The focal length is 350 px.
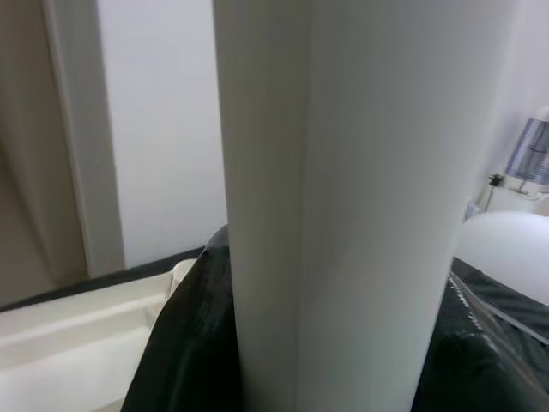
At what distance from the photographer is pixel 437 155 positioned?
2.08 inches

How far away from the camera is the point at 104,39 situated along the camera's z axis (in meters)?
0.46

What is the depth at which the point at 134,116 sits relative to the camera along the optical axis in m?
0.53

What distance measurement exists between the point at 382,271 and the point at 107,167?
1.828 ft

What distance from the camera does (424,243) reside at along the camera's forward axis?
58mm

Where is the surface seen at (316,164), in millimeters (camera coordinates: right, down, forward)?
(6, -6, 52)

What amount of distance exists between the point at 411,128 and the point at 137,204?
60.0cm

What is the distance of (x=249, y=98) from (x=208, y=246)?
1.61 inches

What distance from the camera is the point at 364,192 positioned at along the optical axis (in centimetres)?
5.3

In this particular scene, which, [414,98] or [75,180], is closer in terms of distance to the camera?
[414,98]

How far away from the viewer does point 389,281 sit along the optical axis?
0.06 metres

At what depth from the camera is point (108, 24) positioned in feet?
1.51

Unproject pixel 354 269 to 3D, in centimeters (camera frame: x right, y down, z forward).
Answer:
(1.3, 1.0, 5.8)

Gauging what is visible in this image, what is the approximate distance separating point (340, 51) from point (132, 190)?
1.921ft

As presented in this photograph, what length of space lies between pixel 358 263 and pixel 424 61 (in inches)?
1.24

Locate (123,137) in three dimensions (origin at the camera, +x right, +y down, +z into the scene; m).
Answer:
(-0.238, -0.105, 0.530)

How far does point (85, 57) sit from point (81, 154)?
0.440 ft

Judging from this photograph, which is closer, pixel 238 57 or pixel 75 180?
pixel 238 57

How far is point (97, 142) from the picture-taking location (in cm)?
51.0

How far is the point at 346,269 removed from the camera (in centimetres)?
5.8

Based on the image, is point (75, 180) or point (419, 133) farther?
point (75, 180)
